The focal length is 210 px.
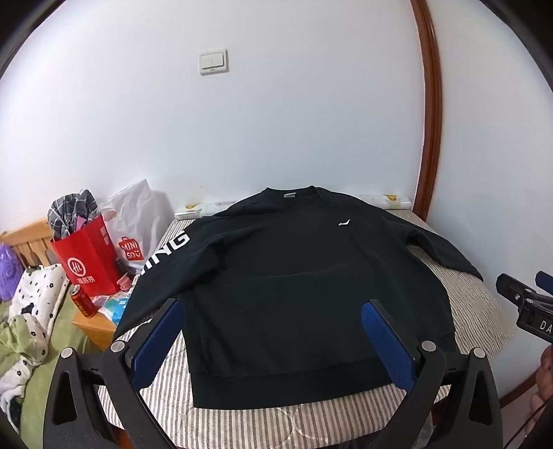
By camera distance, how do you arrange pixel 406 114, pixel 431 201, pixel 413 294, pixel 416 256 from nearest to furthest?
pixel 413 294 → pixel 416 256 → pixel 406 114 → pixel 431 201

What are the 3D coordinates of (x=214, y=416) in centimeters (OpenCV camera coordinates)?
(-8.1, 24.3, 20.8)

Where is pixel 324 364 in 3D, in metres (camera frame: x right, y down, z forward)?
(0.078, 0.189, 0.276)

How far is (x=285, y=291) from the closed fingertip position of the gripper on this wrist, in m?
0.29

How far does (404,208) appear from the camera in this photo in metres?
0.72

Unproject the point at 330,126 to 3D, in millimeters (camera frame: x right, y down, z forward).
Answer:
(188, -370, 615)

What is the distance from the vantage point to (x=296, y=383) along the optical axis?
0.25m

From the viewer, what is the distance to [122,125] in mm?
526

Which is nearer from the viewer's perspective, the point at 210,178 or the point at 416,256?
the point at 416,256

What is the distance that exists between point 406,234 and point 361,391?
0.46 m

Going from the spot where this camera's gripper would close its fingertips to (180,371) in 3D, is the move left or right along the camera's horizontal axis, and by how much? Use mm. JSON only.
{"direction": "left", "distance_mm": 145}

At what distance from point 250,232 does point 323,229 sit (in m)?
0.21

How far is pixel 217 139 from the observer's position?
0.61 m

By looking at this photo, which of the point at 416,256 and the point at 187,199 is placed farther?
the point at 187,199

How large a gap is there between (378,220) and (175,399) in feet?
2.30

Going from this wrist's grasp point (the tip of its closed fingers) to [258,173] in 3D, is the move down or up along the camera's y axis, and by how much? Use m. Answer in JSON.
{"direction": "up", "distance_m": 0.250}

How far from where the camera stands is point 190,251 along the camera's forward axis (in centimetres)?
53.4

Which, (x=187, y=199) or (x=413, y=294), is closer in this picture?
(x=413, y=294)

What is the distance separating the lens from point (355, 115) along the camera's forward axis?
596 mm

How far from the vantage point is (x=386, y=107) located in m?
0.58

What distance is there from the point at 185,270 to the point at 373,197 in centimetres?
66.8

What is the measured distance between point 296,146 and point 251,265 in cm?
41.3

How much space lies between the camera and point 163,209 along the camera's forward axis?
70.8 centimetres

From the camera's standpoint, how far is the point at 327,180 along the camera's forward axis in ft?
2.33

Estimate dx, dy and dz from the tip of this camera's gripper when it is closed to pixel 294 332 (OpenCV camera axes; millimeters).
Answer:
(37, 122, 201)

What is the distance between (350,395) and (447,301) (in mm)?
297

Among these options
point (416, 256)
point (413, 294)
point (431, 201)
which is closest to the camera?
point (413, 294)
